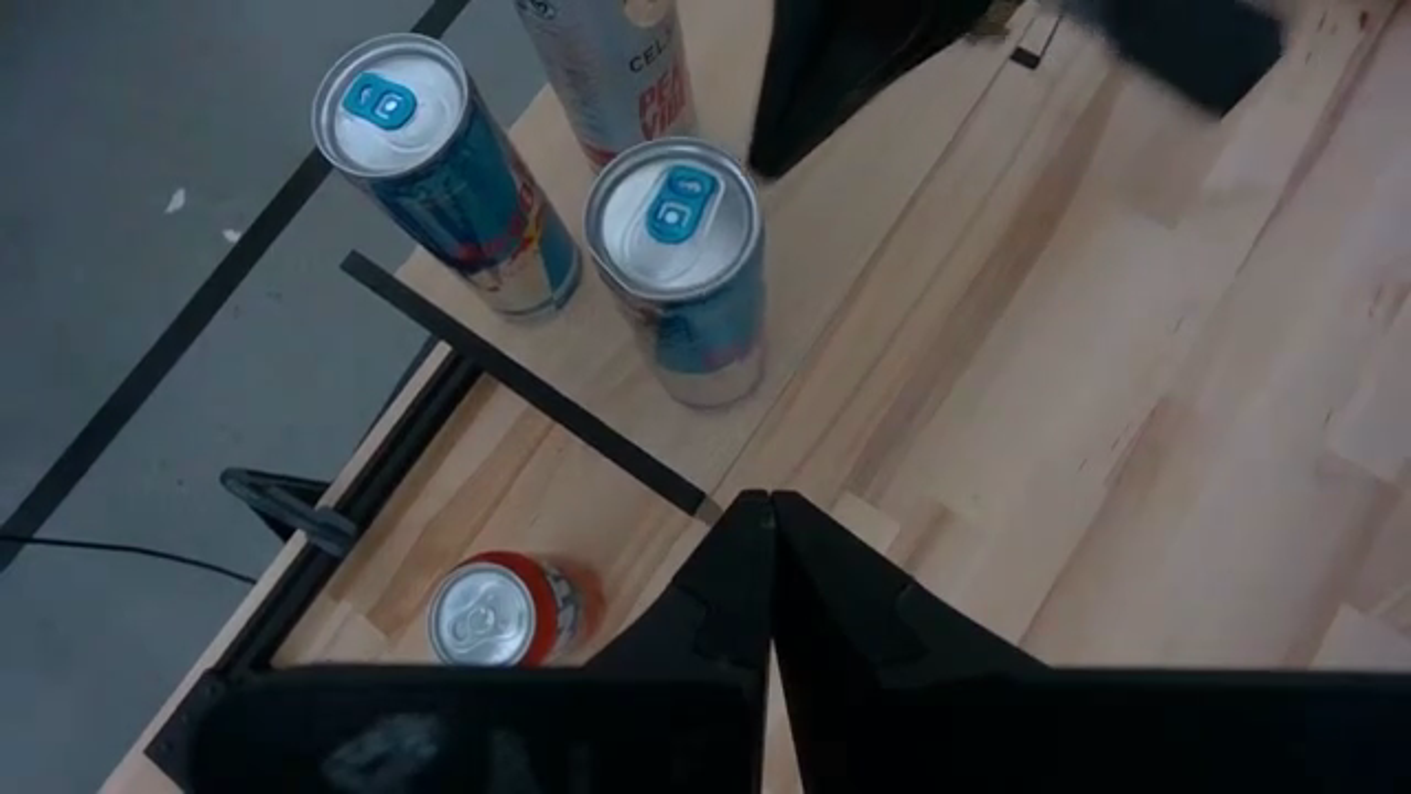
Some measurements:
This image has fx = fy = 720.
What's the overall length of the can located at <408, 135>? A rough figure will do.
13 centimetres
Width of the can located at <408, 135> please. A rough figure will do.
5 centimetres
